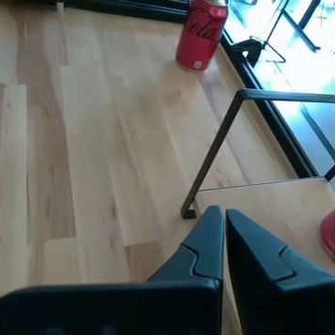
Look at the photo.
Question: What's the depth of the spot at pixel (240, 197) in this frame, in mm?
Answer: That's 341 mm.

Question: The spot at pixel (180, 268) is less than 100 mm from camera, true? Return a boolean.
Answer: True

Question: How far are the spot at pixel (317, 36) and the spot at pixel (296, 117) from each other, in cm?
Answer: Straight line: 160.8 cm.

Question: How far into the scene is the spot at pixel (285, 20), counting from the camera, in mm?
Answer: Estimated at 3121 mm.

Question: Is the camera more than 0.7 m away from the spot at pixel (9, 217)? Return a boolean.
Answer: False

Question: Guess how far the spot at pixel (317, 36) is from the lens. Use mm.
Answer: Depth: 3091 mm.

